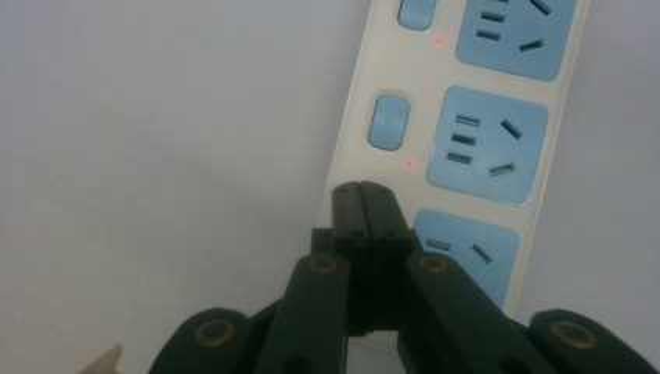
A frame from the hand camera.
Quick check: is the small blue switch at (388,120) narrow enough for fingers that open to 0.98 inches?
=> yes
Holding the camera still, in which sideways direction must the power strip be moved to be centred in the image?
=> left
